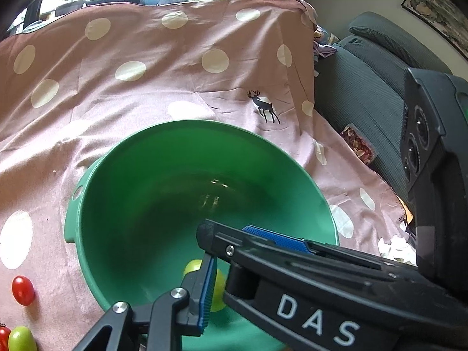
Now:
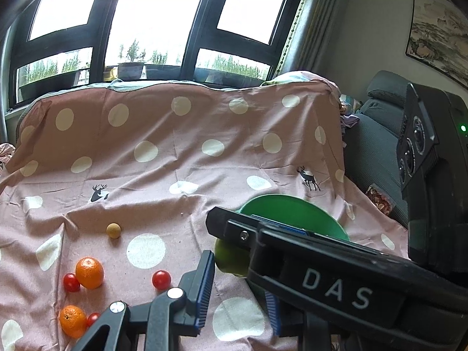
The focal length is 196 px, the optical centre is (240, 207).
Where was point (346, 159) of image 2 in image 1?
[317, 91]
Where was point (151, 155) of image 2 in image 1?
[49, 96]
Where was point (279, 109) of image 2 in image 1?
[230, 23]
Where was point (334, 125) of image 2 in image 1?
[304, 48]
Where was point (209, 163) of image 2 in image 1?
[121, 90]
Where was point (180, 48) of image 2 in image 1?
out of view
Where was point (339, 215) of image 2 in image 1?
[306, 159]
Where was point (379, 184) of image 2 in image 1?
[358, 126]
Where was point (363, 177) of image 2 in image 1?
[337, 114]
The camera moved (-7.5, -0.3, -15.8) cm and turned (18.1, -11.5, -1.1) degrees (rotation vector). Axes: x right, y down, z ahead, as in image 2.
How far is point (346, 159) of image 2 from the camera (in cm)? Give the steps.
Match in image 1: (317, 91)
Lens distortion: too large to triangulate
Estimated depth ≈ 71.2 cm
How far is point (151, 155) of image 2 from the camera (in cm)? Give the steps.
Match in image 1: (49, 96)
Lens distortion: too large to triangulate
Estimated depth ≈ 46.8 cm
